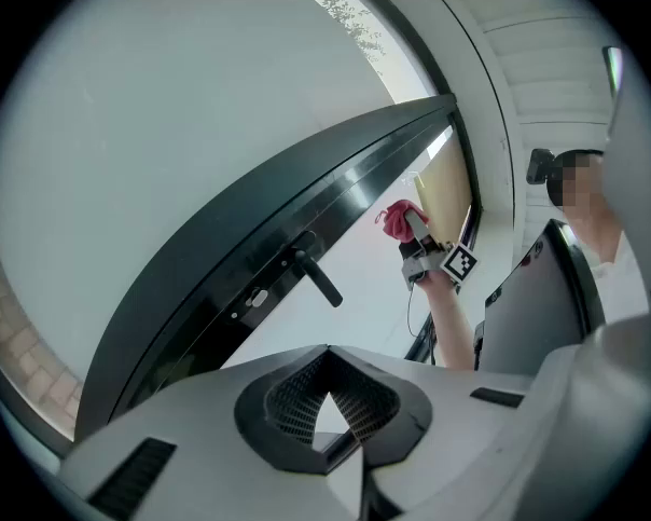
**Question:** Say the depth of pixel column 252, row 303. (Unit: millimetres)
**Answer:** Pixel column 252, row 303 sits about 226 millimetres away.

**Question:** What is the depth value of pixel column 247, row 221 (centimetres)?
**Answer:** Somewhere near 19.7 centimetres.

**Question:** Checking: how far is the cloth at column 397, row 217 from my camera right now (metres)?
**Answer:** Roughly 0.353 metres.

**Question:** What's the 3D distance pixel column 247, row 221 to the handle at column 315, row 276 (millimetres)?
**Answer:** I get 124 millimetres.

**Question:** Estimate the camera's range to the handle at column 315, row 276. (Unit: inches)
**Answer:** Estimated at 9.7 inches.

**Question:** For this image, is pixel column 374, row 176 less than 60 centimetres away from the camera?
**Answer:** yes

